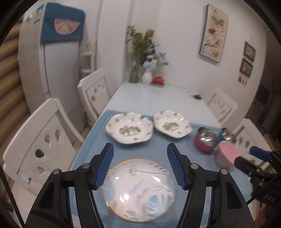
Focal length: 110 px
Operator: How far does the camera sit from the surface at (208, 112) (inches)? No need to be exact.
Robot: Its depth is about 28 inches.
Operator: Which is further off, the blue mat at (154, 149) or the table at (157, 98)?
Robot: I think the table.
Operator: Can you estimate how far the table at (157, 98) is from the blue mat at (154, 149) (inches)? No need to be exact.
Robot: That's roughly 18 inches.
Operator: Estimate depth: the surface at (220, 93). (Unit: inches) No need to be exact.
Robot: The surface at (220, 93) sits about 31 inches away.
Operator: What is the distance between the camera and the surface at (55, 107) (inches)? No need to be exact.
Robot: That's 13 inches.
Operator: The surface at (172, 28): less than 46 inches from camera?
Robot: yes
